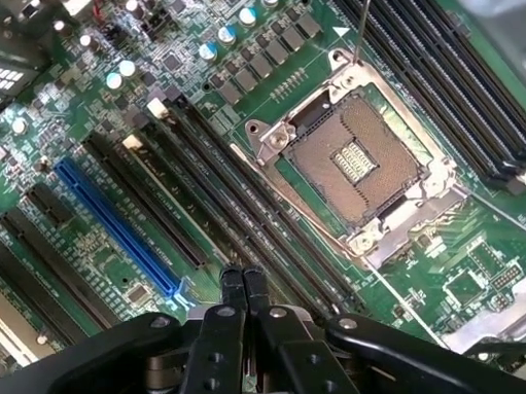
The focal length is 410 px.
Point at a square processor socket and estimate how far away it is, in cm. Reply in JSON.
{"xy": [350, 155], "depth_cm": 20.9}
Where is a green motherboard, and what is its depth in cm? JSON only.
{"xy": [460, 264], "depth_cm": 21.3}
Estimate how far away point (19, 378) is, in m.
0.078
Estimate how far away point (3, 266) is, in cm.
21.2
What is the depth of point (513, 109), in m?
0.200
